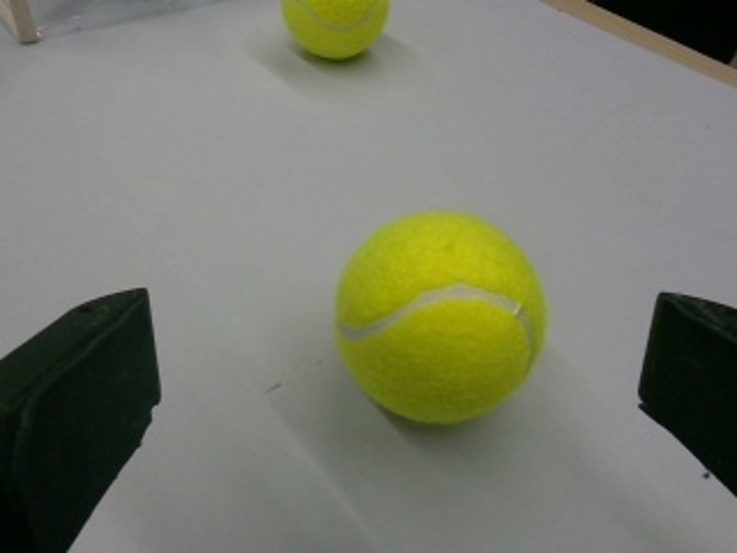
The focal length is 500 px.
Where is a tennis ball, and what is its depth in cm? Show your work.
Position in the image: (441, 298)
Edges: (365, 243), (513, 391)
Span in pixels = √((513 - 365)² + (391 - 243)²) = 209 px
True span ≈ 6.0 cm
Distance from the camera = focal length × true span / span in pixels = 500 × 6.0 / 209 = 14.4 cm
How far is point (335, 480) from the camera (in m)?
0.158
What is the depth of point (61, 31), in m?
0.311
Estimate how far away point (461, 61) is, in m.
0.334
